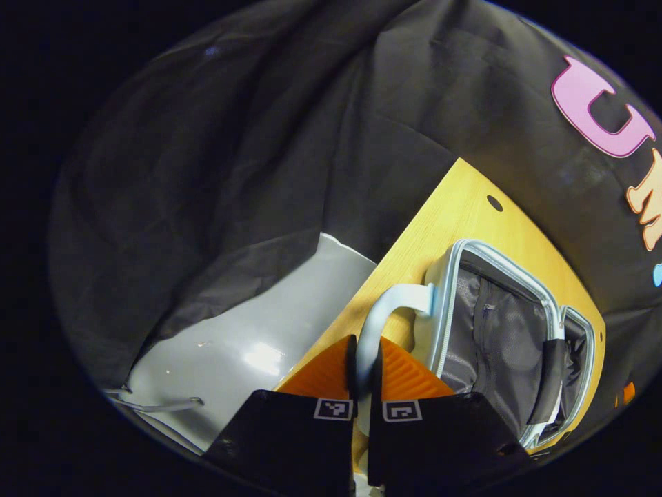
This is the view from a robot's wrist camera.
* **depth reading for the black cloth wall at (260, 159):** 45.6 centimetres
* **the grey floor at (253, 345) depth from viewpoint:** 74.8 centimetres
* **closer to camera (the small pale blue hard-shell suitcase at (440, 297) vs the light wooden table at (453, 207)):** The small pale blue hard-shell suitcase
